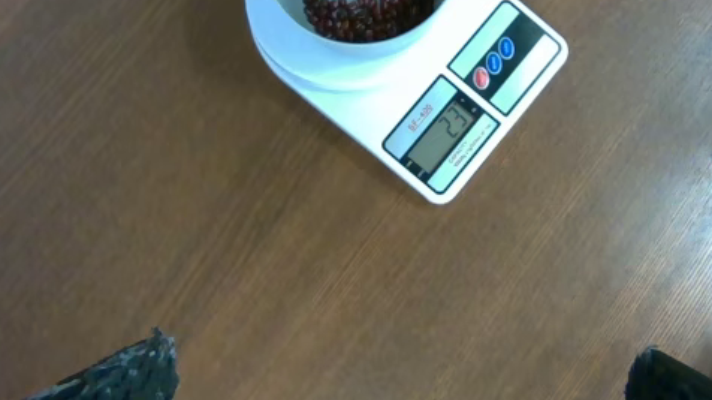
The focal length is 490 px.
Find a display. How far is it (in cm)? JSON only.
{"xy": [453, 123], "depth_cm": 34.3}
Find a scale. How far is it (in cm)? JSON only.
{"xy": [430, 102], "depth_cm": 34.2}
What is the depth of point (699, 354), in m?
0.332
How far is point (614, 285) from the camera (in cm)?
34.1
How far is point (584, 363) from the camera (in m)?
0.334
